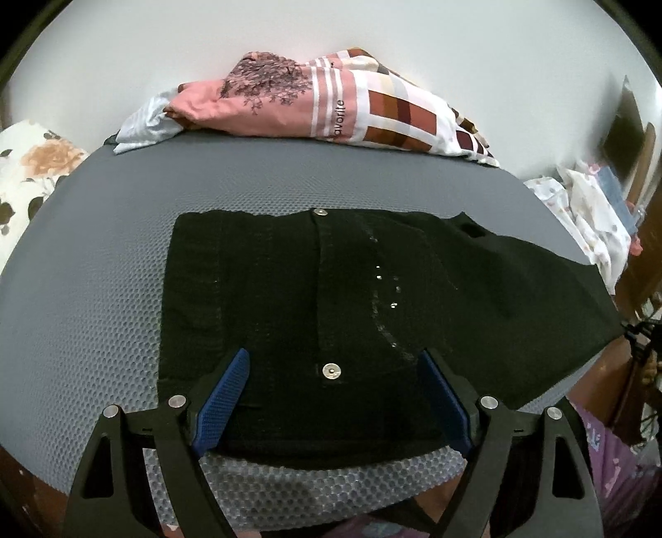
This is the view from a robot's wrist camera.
The range from the camera to point <389, 382> is 14.0 cm.
The segment joining point <389, 382> and point <471, 375> has a length of 7.2 cm.
Going straight from point <389, 202> to point <316, 137> covers 20.9 cm.
The depth of point <179, 347> is 11.7 cm.
Along the camera's viewing axis, point <389, 202> is 31.0 cm out.
The range from the camera to point <197, 430> is 6.1 cm.
Straight-line distance, point <179, 347> to point <197, 430>: 7.0 cm.
